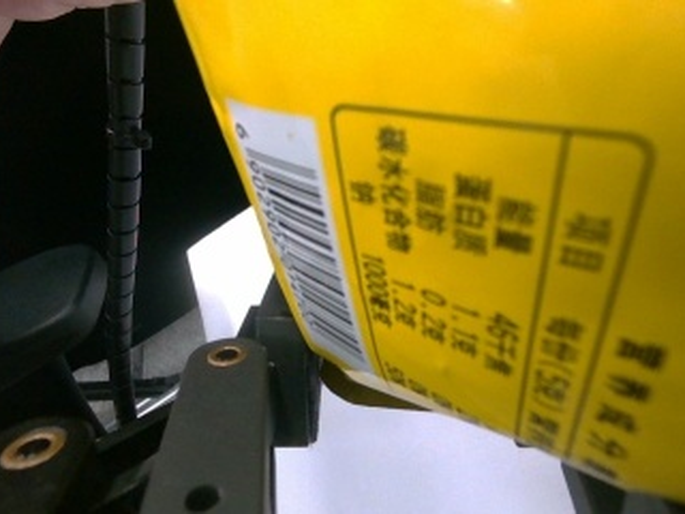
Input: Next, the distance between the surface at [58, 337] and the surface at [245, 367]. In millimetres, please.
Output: 179 mm.
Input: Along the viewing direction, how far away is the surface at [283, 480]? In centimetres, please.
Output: 21.1 cm.
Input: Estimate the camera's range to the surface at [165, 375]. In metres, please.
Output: 1.369 m.
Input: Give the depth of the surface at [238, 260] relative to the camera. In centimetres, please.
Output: 34.6 cm.
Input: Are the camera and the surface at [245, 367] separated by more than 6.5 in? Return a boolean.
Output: False
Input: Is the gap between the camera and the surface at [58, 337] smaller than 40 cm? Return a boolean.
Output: True
